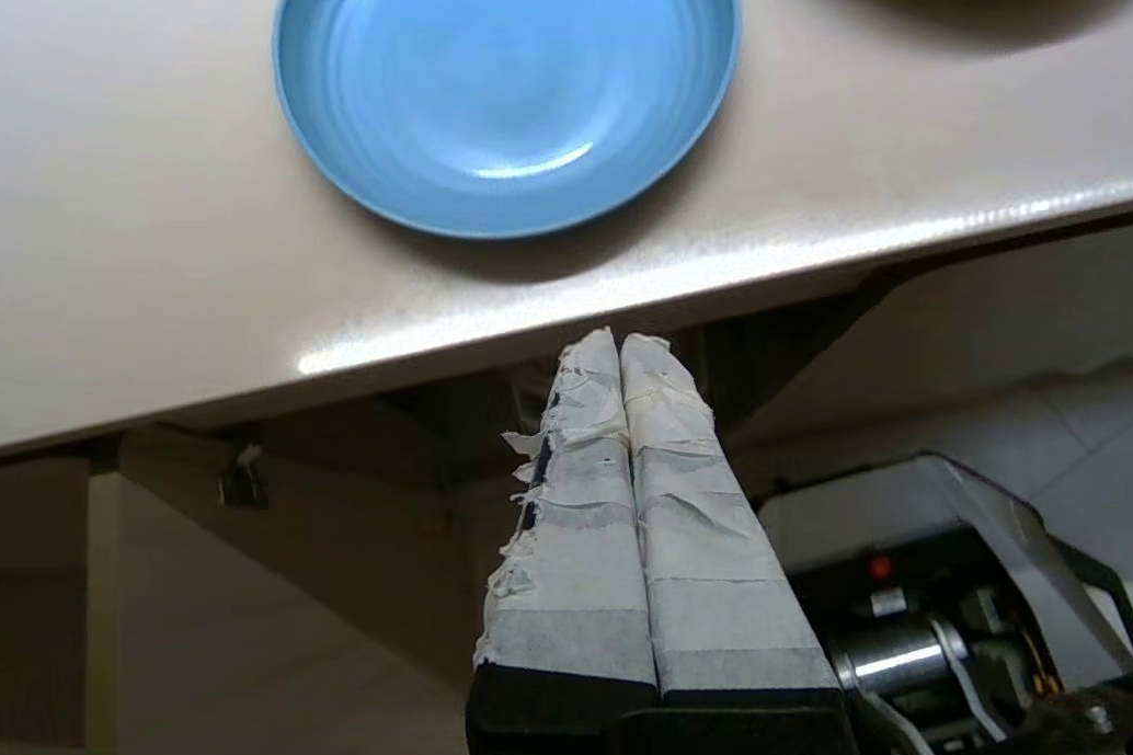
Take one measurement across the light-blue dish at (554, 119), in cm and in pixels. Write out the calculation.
True size ≈ 17.0 cm
Endpoints: (288, 119), (711, 119)
Apparent size = 711 − 288 = 423 px
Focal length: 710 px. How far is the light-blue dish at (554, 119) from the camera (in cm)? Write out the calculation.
Distance from the camera = focal length × true size ÷ apparent size = 710 × 17.0 ÷ 423 = 28.5 cm
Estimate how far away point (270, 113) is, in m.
0.32
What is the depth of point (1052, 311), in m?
0.46
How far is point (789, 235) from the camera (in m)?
0.28
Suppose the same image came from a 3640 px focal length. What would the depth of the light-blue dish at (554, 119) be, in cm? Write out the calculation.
Distance from the camera = focal length × true size ÷ apparent size = 3640 × 17.0 ÷ 423 = 146.3 cm
